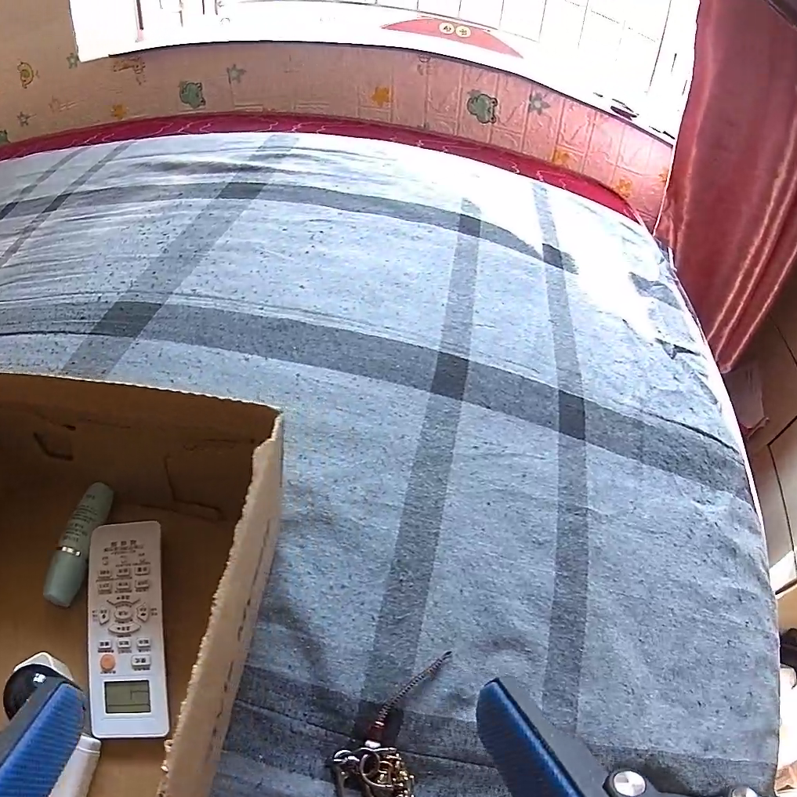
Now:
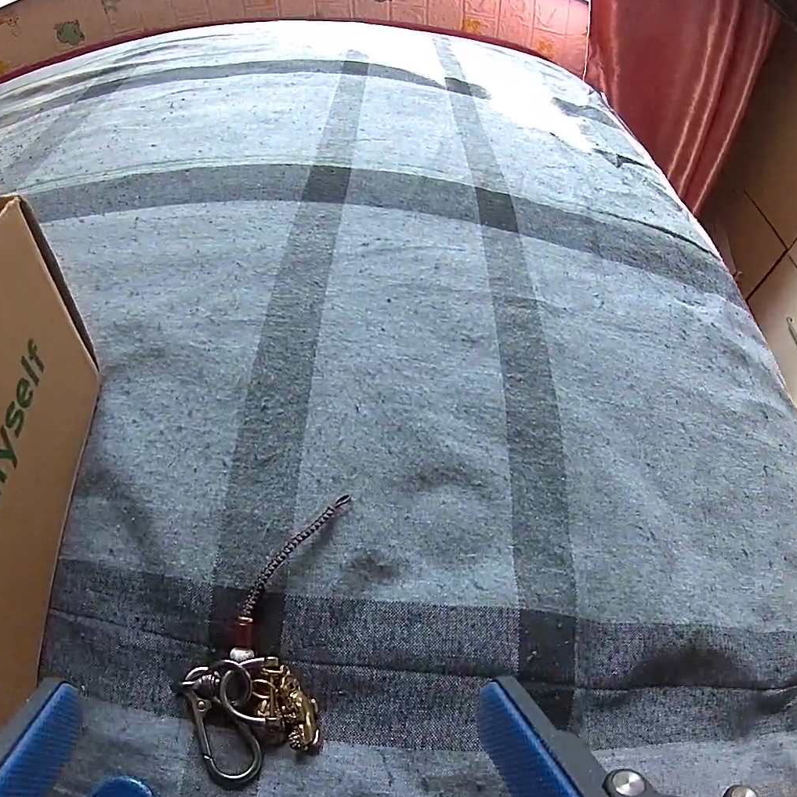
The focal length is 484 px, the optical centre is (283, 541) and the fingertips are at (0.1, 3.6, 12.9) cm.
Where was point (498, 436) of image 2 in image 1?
[545, 617]
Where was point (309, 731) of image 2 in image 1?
[409, 794]
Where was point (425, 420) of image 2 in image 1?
[503, 604]
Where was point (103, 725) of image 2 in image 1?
[272, 782]
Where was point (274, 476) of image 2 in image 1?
[405, 631]
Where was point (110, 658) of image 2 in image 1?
[283, 739]
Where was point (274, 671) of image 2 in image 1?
[392, 757]
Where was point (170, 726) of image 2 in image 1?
[320, 786]
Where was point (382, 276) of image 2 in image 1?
[486, 480]
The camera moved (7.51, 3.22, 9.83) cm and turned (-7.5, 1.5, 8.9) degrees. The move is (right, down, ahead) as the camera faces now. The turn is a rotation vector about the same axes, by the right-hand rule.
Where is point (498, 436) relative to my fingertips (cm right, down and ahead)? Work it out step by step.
Same point in image 1: (545, 617)
Lens distortion: too large to triangulate
Depth by eye: about 19.3 cm
Right of the camera: about 9.4 cm
Down from the camera: about -4.6 cm
Offset = (right, down, depth) - fingertips = (9.4, -4.6, 19.3) - (0.1, 3.6, 12.9) = (9.3, -8.2, 6.4) cm
Between the fingers? no
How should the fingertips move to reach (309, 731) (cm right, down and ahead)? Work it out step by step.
Same point in image 1: (409, 794)
Lens distortion: too large to triangulate
Depth by eye: about 16.1 cm
Right of the camera: about 0.9 cm
Down from the camera: about 6.7 cm
Offset = (right, down, depth) - fingertips = (0.9, 6.7, 16.1) - (0.1, 3.6, 12.9) = (0.8, 3.1, 3.2) cm
Between the fingers? no
